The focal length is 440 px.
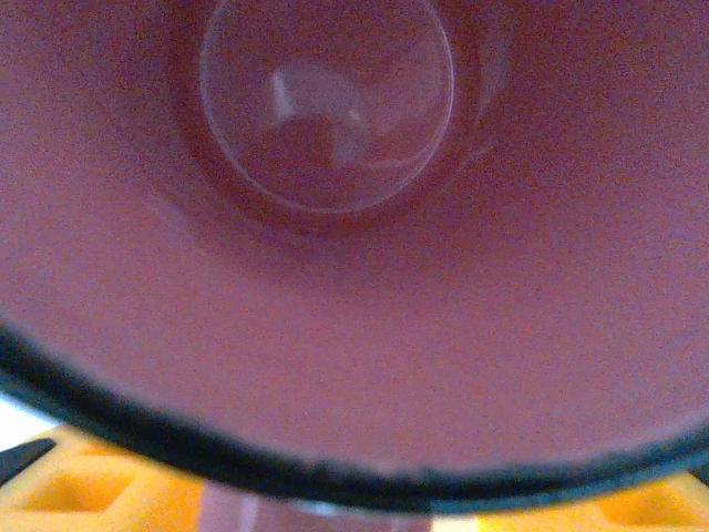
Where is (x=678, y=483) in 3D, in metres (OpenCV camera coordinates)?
(0.042, 0.028, 0.056)

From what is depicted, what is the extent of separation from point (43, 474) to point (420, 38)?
134 millimetres

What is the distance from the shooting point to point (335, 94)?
13.1 centimetres

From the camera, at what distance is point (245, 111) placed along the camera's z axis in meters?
0.13

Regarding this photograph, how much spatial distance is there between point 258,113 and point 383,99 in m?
0.04

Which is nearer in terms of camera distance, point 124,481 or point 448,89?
point 124,481

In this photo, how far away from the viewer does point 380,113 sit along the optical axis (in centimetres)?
13.3

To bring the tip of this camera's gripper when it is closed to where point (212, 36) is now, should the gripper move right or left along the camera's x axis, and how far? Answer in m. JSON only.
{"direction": "left", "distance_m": 0.041}

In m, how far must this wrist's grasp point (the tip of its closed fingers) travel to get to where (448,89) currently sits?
0.10

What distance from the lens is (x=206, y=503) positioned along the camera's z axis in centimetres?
6.5

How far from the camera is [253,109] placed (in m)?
0.13

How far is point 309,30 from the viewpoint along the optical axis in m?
0.13

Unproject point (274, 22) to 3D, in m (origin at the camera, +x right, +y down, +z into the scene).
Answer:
(-0.023, -0.070, 0.125)

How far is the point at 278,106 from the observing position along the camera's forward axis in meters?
0.13

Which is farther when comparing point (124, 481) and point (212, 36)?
point (212, 36)

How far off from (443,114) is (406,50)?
22 mm

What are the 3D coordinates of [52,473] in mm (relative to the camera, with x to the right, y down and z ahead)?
(-41, 28, 58)

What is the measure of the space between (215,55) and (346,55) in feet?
0.12

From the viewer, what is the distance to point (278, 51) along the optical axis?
0.13 metres

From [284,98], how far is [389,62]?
3.3 centimetres

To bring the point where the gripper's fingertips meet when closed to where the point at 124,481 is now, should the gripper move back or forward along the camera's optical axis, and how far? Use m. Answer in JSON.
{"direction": "back", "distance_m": 0.036}

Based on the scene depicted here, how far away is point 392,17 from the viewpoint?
0.419ft

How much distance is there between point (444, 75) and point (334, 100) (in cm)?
3.5
